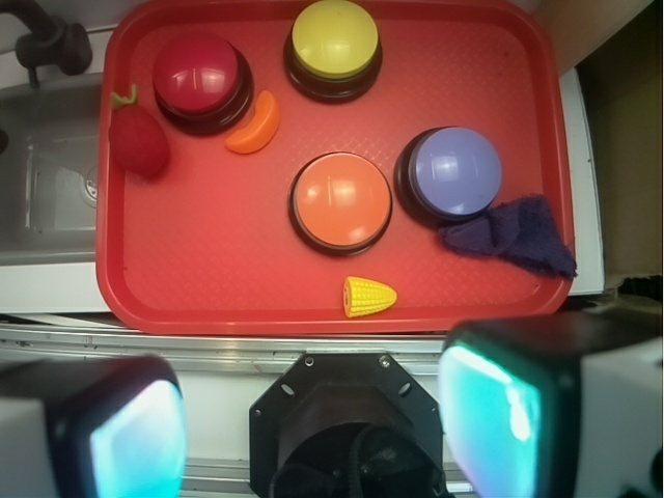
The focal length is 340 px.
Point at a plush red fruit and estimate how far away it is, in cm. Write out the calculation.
Location: (139, 140)
Opposite edges: (139, 106), (139, 175)
Size in the image = 175 - 106 = 69 px
Real size ~ 5.5 cm
Distance = focal length * real size / size in the image = 340 * 5.5 / 69 = 27.1 cm
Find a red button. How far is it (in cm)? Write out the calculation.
Location: (200, 76)
Opposite edges: (153, 76), (242, 76)
Size in the image = 242 - 153 = 89 px
Real size ~ 7.3 cm
Distance = focal length * real size / size in the image = 340 * 7.3 / 89 = 27.9 cm
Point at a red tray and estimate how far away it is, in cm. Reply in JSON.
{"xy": [208, 291], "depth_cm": 28.8}
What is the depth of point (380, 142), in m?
0.299
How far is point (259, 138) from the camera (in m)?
0.285
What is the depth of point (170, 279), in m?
0.288
